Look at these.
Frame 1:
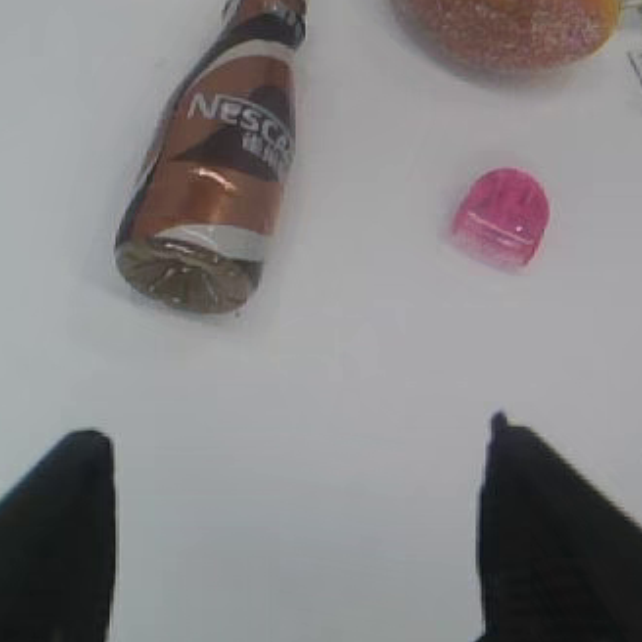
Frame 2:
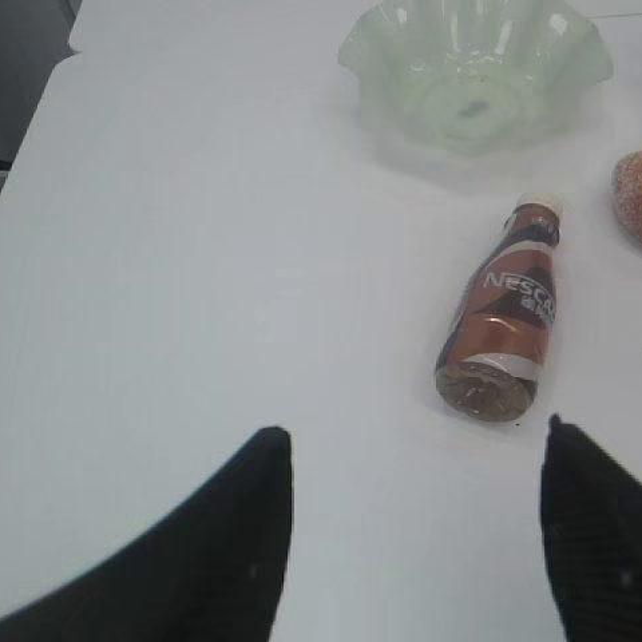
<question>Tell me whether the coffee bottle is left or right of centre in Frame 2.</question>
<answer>Right.</answer>
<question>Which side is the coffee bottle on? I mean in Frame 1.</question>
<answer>Left.</answer>
